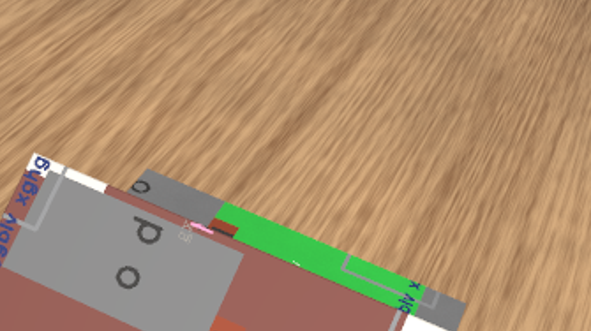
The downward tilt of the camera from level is 38 deg.
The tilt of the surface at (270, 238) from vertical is 90 deg.
